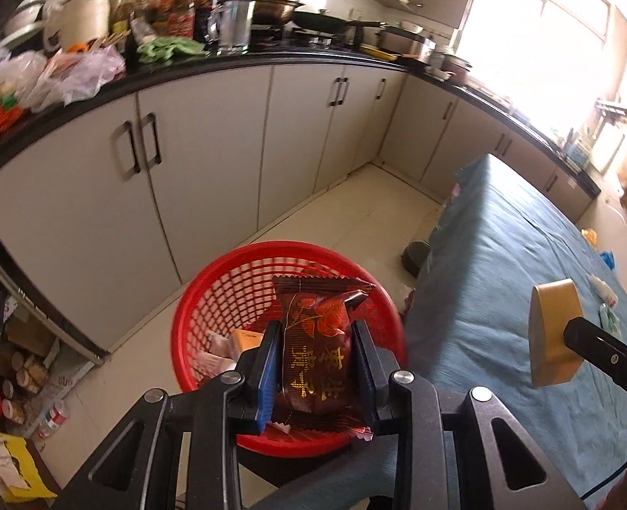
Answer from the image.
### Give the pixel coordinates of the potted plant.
Not found

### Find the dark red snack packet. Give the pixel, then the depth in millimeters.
(314,351), 98 mm

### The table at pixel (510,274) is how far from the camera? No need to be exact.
Approximately 218 mm

